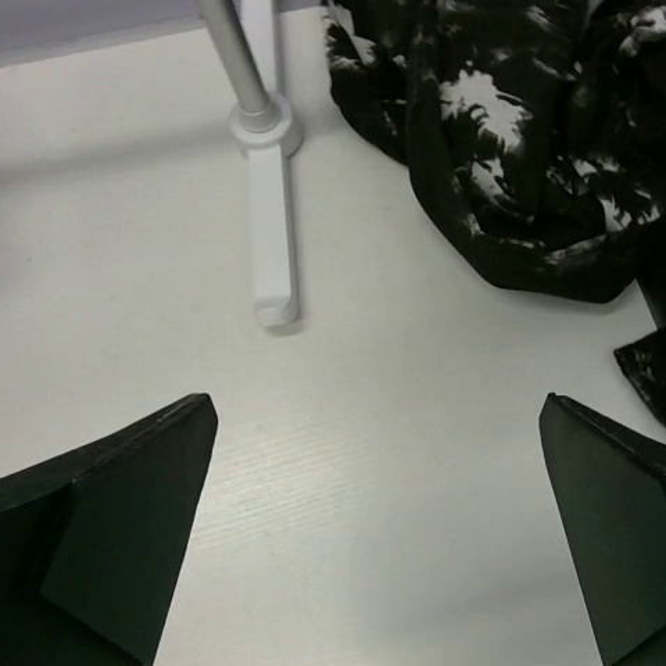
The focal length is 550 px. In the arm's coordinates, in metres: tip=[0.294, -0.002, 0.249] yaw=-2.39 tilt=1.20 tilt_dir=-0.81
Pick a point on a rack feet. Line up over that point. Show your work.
Rack feet: at (274, 236)
Spot straight below the gripper: (385, 479)
Gap right in the image: about -0.086 m
Gap up in the image: about 0.183 m
Image right, in the arm's axes = (cos(yaw), sin(yaw)) = (cos(-2.39), sin(-2.39)) = (-0.731, -0.683)
Image up, in the arm's axes = (-sin(yaw), cos(yaw)) = (0.683, -0.731)
Move = gap right * image right + gap up * image up = -0.086 * (-0.731, -0.683) + 0.183 * (0.683, -0.731) = (0.188, -0.075) m
Goal = tip + move = (0.294, -0.002) + (0.188, -0.075) = (0.482, -0.077) m
Length of the move = sqrt(0.188^2 + (-0.075)^2) = 0.202 m
Lined up before the move (within 0.02 m)? 0.202 >= 0.02, so no
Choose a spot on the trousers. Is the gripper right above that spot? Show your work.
Trousers: at (559, 153)
Spot straight below the gripper: (385, 479)
Gap right in the image: about 0.139 m
Gap up in the image: about 0.245 m
Image right, in the arm's axes = (cos(yaw), sin(yaw)) = (cos(-2.39), sin(-2.39)) = (-0.731, -0.683)
Image up, in the arm's axes = (-sin(yaw), cos(yaw)) = (0.683, -0.731)
Move = gap right * image right + gap up * image up = 0.139 * (-0.731, -0.683) + 0.245 * (0.683, -0.731) = (0.066, -0.274) m
Goal = tip + move = (0.294, -0.002) + (0.066, -0.274) = (0.360, -0.276) m
Length of the move = sqrt(0.066^2 + (-0.274)^2) = 0.282 m
Lined up (within 0.02 m)? 0.282 >= 0.02, so no
